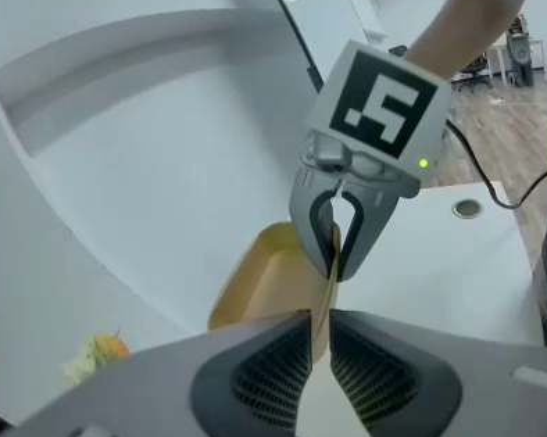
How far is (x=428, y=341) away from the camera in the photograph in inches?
2.23

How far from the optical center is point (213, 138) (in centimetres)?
72.3

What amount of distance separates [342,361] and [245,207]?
754 millimetres

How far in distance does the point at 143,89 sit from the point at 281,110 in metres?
0.627

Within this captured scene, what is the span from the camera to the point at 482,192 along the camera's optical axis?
0.339m

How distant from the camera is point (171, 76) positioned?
0.601 m

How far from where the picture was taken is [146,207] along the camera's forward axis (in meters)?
0.576

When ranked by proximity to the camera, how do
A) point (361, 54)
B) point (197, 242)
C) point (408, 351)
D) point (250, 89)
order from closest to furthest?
point (408, 351)
point (361, 54)
point (197, 242)
point (250, 89)

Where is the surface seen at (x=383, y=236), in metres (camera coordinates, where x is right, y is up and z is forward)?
(0.245, -0.043, 0.426)

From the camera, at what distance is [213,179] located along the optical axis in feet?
2.386

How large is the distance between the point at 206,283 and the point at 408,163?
709 mm

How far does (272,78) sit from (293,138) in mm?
322

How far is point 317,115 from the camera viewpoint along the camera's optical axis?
0.418ft

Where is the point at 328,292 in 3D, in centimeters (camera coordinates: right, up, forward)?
(4.6, -6.6, 17.5)

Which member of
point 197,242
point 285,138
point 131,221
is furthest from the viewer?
point 285,138

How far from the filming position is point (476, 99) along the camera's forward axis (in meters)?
2.299

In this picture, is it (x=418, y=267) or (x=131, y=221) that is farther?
(x=131, y=221)

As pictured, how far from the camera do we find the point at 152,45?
53.4 cm

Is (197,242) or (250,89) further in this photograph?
(250,89)

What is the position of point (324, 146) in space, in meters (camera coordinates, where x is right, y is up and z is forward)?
(0.035, 0.052, 0.141)

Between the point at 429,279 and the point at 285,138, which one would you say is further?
the point at 285,138

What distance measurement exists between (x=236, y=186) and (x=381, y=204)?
26.96 inches

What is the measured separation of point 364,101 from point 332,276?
0.486 ft
